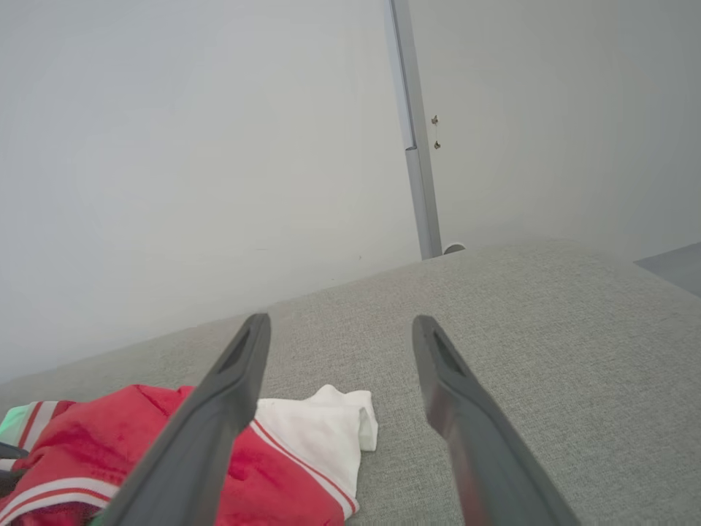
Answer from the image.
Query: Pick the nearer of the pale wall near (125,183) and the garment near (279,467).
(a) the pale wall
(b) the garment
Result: (b) the garment
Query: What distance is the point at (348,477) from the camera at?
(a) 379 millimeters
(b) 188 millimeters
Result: (b) 188 millimeters
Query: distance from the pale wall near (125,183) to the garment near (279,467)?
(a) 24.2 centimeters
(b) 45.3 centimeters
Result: (b) 45.3 centimeters
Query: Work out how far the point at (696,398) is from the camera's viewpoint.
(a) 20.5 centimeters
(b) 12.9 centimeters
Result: (a) 20.5 centimeters
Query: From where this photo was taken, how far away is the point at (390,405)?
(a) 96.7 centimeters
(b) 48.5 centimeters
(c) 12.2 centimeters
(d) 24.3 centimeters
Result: (d) 24.3 centimeters
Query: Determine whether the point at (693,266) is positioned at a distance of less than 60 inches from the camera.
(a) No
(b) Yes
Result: (b) Yes
